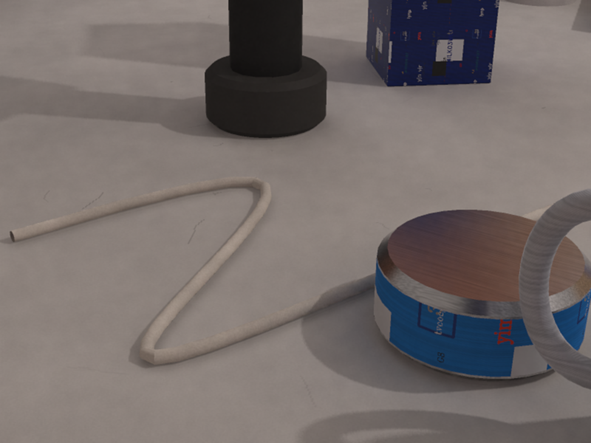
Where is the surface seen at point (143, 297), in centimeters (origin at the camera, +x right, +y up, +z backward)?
(-6.6, -3.3, -40.2)

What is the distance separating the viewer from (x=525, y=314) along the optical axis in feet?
1.027

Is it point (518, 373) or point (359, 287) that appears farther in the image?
point (359, 287)

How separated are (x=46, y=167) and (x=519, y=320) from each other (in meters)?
0.304

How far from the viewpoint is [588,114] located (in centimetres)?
61.9

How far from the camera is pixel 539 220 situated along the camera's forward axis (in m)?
0.300

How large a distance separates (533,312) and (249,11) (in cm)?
30.8

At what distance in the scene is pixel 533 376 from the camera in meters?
0.351

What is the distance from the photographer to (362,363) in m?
0.359

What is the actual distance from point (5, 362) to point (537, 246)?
20.4 centimetres

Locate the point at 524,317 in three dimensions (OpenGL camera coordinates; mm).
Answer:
(78, -32, -314)

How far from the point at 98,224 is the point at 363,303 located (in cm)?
14.8

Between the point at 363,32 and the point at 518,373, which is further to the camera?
the point at 363,32

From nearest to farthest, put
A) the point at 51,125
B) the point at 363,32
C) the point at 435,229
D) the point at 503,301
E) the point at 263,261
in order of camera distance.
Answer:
the point at 503,301, the point at 435,229, the point at 263,261, the point at 51,125, the point at 363,32

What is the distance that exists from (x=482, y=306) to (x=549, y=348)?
0.030 meters

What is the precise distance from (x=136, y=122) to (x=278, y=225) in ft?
0.574

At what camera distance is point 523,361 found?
1.122ft

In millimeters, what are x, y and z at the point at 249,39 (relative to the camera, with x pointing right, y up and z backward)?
(-28, 110, -562)

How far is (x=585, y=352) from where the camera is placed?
36.7 cm

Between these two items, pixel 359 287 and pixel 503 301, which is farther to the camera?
pixel 359 287

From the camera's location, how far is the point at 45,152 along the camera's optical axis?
550 mm

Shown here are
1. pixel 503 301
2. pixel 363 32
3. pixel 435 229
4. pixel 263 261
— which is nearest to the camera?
pixel 503 301

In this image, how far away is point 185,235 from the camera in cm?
45.5
